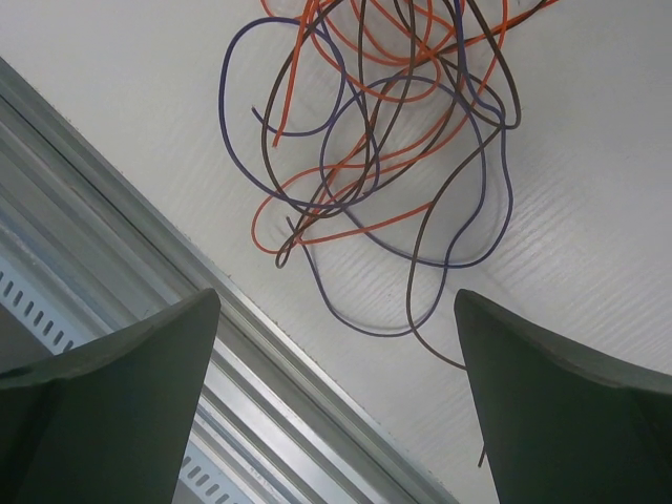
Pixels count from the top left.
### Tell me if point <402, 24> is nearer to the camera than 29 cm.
yes

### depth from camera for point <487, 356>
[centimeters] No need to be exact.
approx. 12 cm

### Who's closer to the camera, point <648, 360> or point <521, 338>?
point <521, 338>

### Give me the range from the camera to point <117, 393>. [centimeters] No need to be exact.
approx. 8 cm

